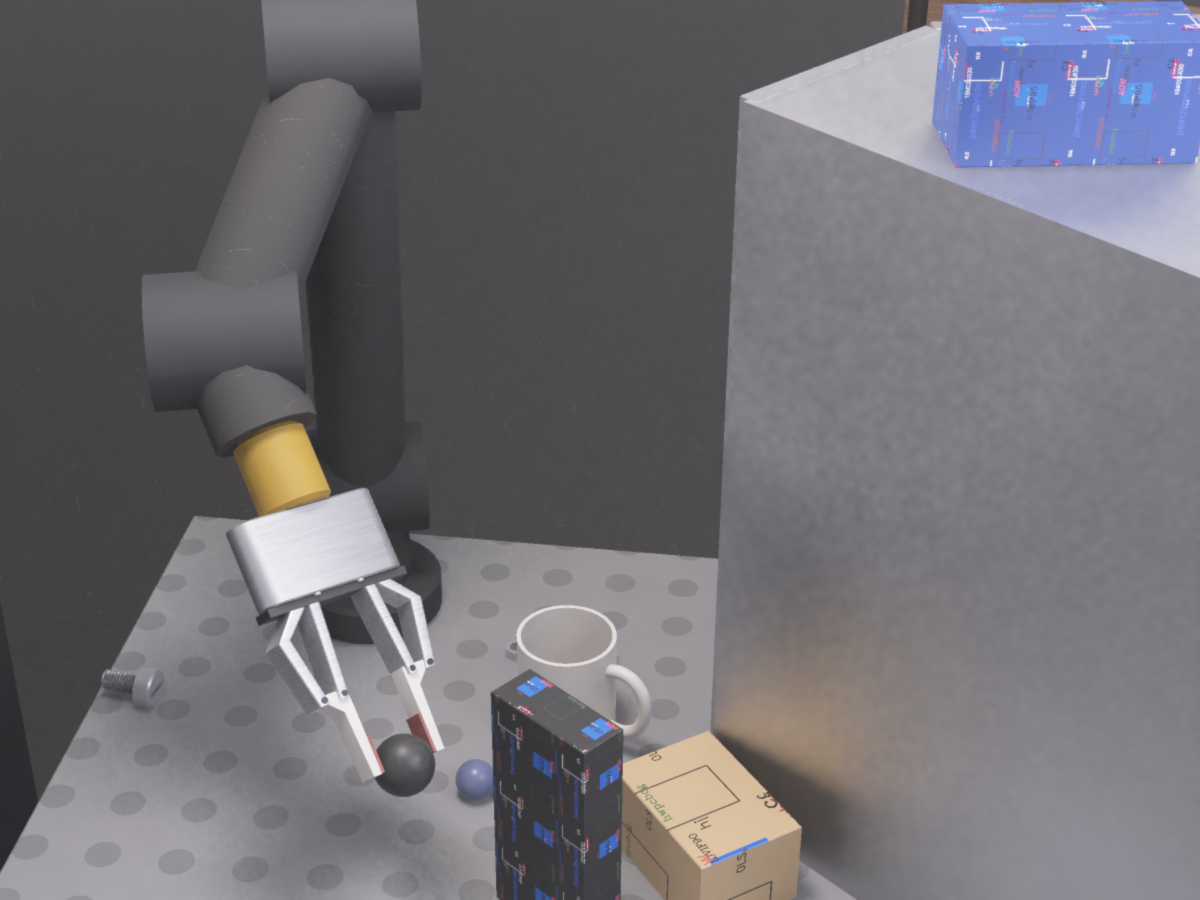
**distance camera the ball at (405, 765)
(Unit: m) Leave out the unit.**
1.25

**Where along the depth axis is the box at (1068, 84), counting from the camera? (Unit: m) Leave out the unit.**
1.10

**Determine the distance from the spot at (503, 537) to the box at (1068, 84). (Unit: m) Leave out the unit.**
2.09

**What distance separates the ball at (405, 765) from the spot at (716, 737)? (Unit: m) Leave out the unit.**
0.30

**Where along the depth axis is the spot at (135, 384), counting from the camera? (Unit: m) Leave out the unit.**
3.51

**Camera distance of the spot at (226, 488)? (Unit: m) Leave out the unit.**
3.23

**Along the viewing direction, how far away is the spot at (716, 737)? (Unit: m) Leave out the unit.**
1.46

